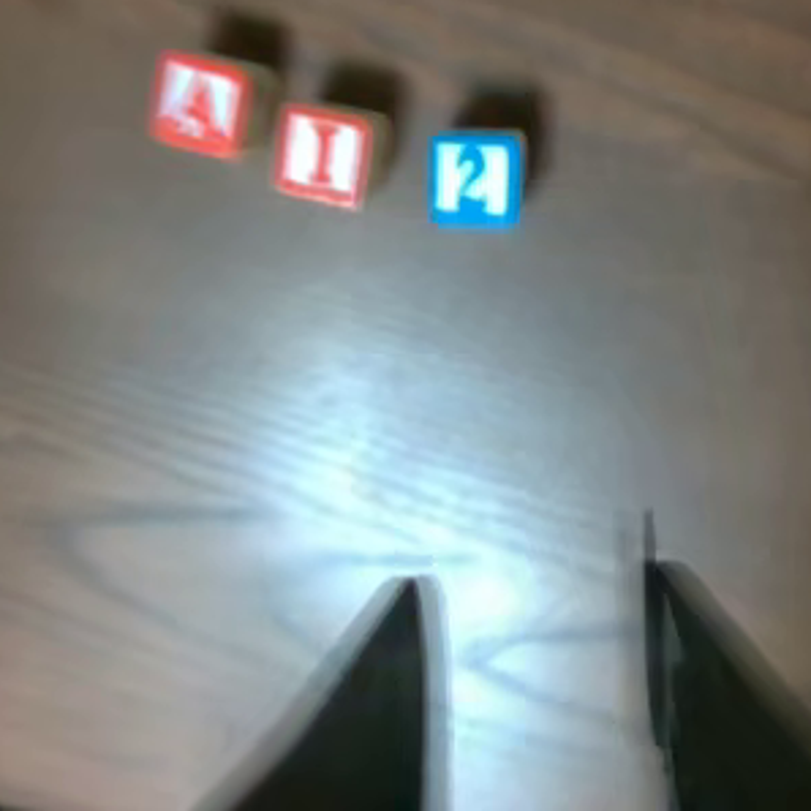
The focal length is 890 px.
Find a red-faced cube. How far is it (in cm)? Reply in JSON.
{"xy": [336, 140], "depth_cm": 29.6}
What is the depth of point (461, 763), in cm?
40.0
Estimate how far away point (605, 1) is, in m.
0.30
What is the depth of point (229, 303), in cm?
34.8
